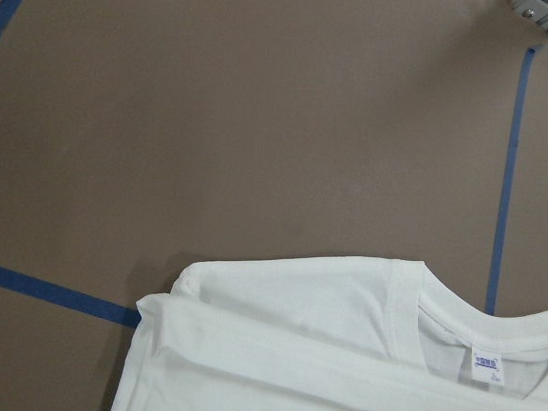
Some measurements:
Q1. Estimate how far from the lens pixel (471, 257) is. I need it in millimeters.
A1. 353

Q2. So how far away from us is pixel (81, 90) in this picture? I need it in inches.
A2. 10.7

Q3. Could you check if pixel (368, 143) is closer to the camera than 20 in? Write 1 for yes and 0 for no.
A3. 1

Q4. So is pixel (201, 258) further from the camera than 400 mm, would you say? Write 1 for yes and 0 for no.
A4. 0

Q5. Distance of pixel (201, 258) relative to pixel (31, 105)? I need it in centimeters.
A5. 13.7

